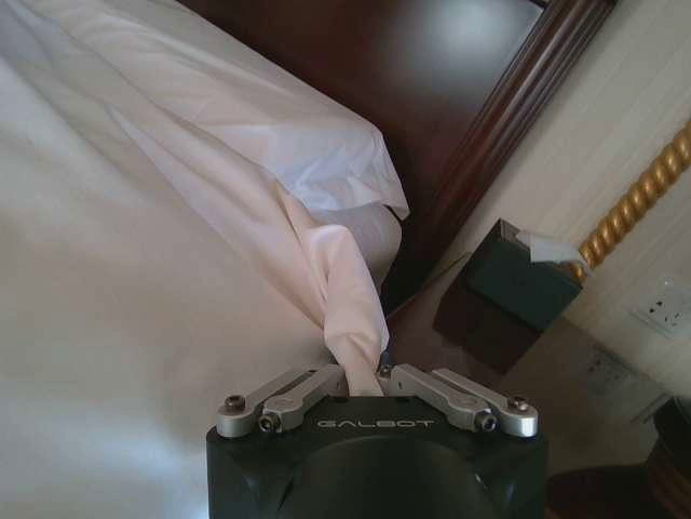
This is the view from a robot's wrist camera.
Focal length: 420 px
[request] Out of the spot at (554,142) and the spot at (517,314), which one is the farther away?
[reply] spot at (554,142)
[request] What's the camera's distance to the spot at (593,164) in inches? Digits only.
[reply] 27.5
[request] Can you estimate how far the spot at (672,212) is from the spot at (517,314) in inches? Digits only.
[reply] 12.1
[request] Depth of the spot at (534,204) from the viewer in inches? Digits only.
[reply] 29.7
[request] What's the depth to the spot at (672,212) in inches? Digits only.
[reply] 26.0
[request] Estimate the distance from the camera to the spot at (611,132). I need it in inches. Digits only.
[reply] 26.5
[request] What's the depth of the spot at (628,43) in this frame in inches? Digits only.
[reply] 25.1
